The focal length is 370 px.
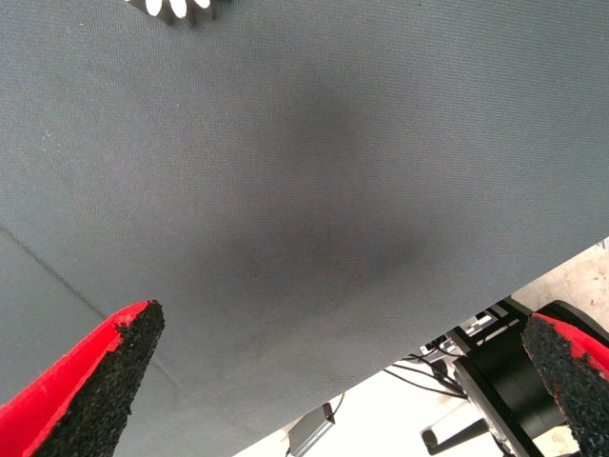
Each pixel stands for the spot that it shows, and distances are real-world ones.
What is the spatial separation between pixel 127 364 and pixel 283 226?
0.340 feet

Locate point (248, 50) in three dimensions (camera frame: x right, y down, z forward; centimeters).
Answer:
(-2.4, -7.0, 14.2)

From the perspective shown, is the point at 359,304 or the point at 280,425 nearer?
the point at 359,304

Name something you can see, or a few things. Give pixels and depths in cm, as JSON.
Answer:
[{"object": "dark mat", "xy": [285, 170], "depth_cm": 16.3}]

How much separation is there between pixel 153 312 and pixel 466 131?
152 mm

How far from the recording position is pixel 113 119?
144mm

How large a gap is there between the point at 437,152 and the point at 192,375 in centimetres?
16.8

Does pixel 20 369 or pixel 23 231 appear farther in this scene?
pixel 20 369

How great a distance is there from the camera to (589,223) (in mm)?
203

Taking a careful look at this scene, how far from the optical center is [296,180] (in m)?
0.165

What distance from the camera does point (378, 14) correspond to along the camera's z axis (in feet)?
0.475

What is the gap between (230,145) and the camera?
15.5 cm

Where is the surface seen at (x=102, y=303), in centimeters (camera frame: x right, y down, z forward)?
(-9.8, 3.3, 17.2)

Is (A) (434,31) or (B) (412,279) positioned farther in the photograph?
(B) (412,279)

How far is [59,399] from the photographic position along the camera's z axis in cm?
6.2

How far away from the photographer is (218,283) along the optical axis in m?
0.178

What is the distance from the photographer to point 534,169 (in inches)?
7.23

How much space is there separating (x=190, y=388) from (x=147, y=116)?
0.465 ft
